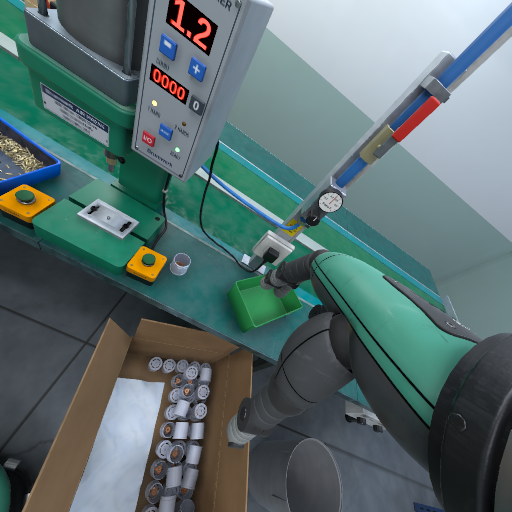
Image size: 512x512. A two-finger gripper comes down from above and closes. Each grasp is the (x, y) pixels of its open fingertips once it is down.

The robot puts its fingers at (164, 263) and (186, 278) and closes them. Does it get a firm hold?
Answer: No

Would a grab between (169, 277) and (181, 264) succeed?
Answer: Yes

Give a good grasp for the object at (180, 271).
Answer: [[168, 265], [186, 275]]

